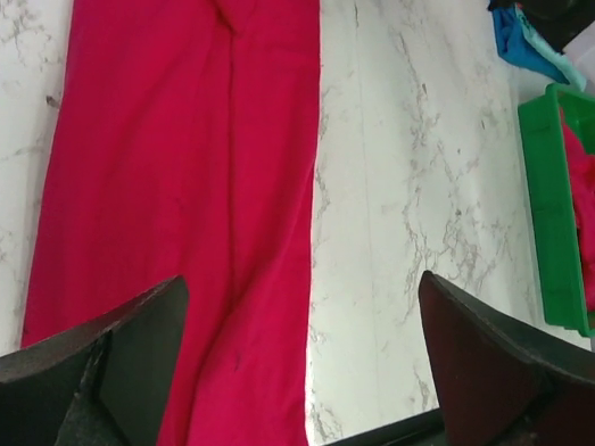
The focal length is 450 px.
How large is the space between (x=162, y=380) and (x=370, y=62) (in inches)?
18.01

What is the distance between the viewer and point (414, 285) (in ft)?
1.64

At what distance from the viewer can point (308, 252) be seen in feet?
1.35

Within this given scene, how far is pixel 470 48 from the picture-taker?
0.63 meters

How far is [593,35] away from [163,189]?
0.36m

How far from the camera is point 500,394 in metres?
0.09

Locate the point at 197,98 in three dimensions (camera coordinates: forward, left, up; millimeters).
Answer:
(363, 81, 101)

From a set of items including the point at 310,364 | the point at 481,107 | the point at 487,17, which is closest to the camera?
the point at 310,364

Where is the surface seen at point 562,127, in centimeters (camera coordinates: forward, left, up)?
(63.5, -38.4, 13.8)

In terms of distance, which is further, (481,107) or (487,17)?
(487,17)

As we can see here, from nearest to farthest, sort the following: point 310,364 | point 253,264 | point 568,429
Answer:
1. point 568,429
2. point 253,264
3. point 310,364

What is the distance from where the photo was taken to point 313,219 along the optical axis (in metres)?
0.43

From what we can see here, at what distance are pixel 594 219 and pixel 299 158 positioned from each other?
1.770 ft

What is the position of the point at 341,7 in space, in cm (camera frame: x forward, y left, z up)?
(48.6, -4.9, 23.6)

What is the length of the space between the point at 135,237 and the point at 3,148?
10.0cm

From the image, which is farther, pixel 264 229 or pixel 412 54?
pixel 412 54

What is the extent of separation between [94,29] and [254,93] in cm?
13.2

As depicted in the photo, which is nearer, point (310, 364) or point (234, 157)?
point (234, 157)

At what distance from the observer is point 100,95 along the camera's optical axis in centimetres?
31.9

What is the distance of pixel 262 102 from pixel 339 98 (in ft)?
0.35

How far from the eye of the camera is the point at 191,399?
33.3 centimetres

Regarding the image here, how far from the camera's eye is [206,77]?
0.37 metres

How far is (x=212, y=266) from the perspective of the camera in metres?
0.36
